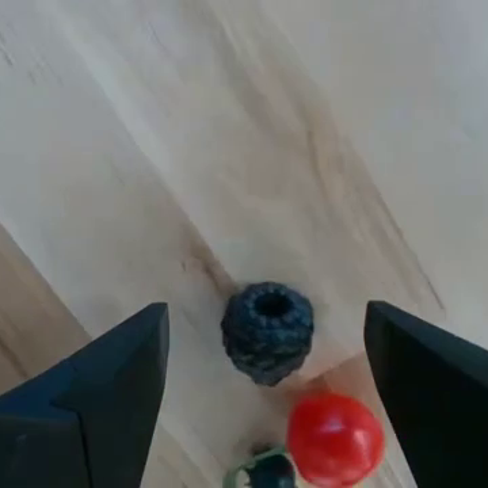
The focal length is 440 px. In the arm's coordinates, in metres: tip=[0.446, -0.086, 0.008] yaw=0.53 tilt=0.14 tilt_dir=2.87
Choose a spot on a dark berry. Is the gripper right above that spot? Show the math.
Dark berry: at (266, 332)
Going straight down, the gripper lands at: (271, 322)
Offset right in the picture ≈ -0.001 m
Offset up in the picture ≈ -0.002 m
Picture right, in the arm's axes = (cos(yaw), sin(yaw)) = (cos(0.53), sin(0.53)) = (0.863, 0.506)
Picture up, in the arm's axes = (-sin(yaw), cos(yaw)) = (-0.506, 0.863)
Move = offset right × picture right + offset up × picture up = -0.001 × (0.863, 0.506) + (-0.002) × (-0.506, 0.863) = (0.000, -0.002) m
Target = tip + move = (0.446, -0.086) + (0.000, -0.002) = (0.446, -0.088) m
Distance to move = √(0.000² + (-0.002)²) = 0.002 m
Lined up (within 0.02 m)? 0.002 < 0.02, so yes
